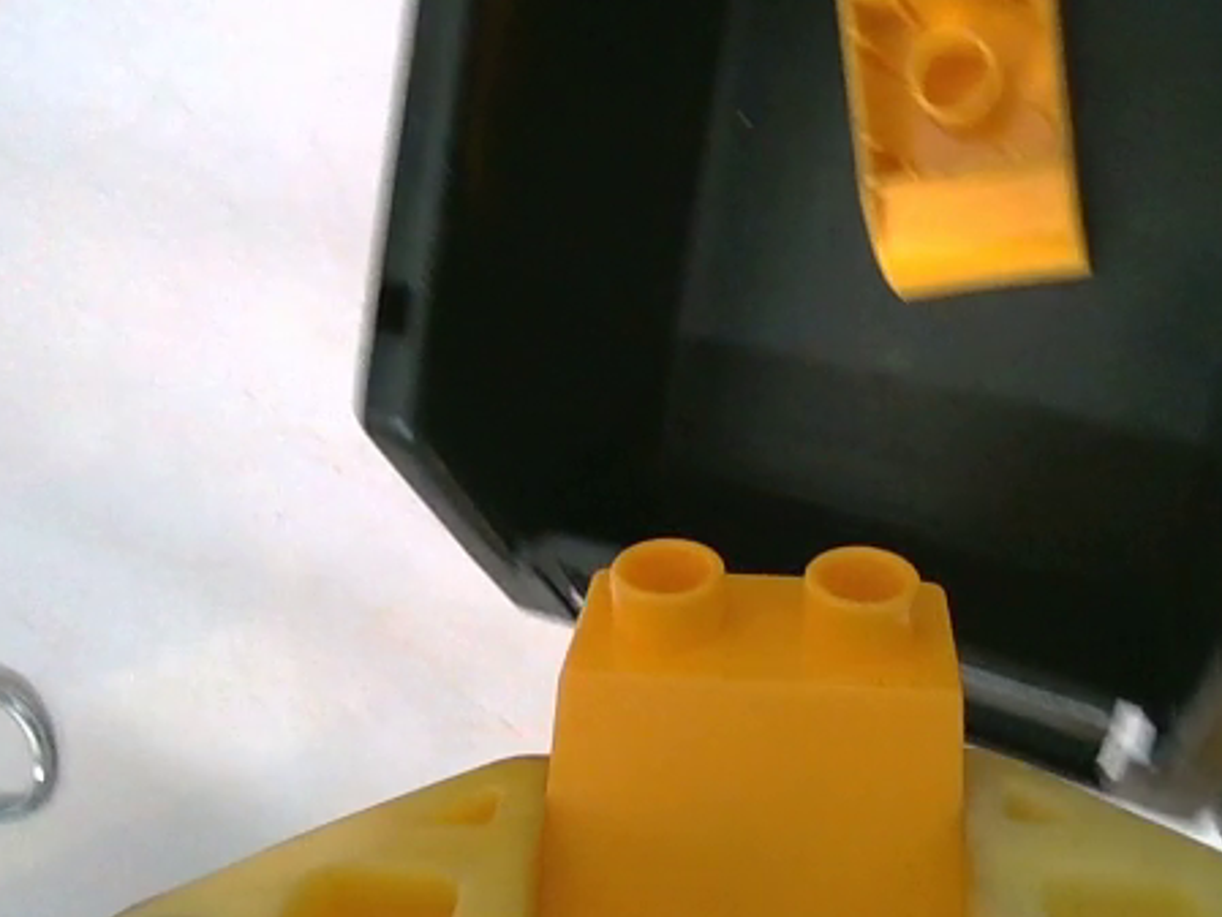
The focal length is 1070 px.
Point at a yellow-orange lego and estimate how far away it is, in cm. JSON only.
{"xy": [948, 17], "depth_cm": 16.5}
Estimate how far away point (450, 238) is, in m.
0.141
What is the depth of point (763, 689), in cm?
7.5
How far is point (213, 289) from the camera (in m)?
0.257
